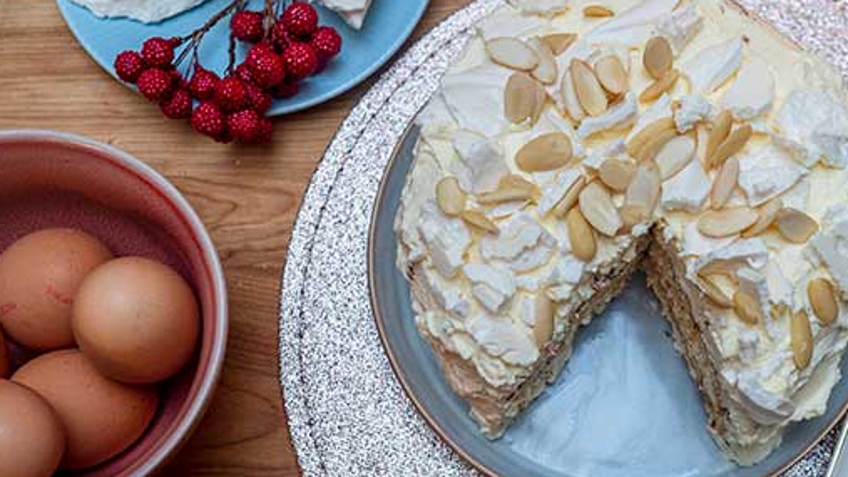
**How long would a straight line from the light blue plate located at 599,404 to the layered meringue cake located at 653,194 be?
a: 16 cm
b: 22 cm
c: 11 cm**
c

**how far away is the light blue plate located at 599,404 from the camera in this shot
a: 267 cm
b: 168 cm
c: 106 cm
d: 66 cm**
d

**Please estimate how far the point at 584,255 lies from the point at 107,236.
a: 21 cm
b: 10 cm
c: 2 cm
d: 5 cm**
a

**In this picture, how far from the camera is the layered meringue cake located at 653,194?
a: 60 cm
b: 111 cm**
a

**Please report the distance between the lens and the point at 107,236.
a: 64 cm
b: 289 cm
c: 136 cm**
a

**Compute the depth of the point at 604,123 in camera coordinates.
a: 60 cm
b: 107 cm**
a

**Give the depth of the point at 584,255 relative to the camera.
a: 42 cm
b: 84 cm
c: 59 cm
d: 30 cm**
c

**camera to the point at 696,35 distance pls
a: 100 cm
b: 60 cm**
b

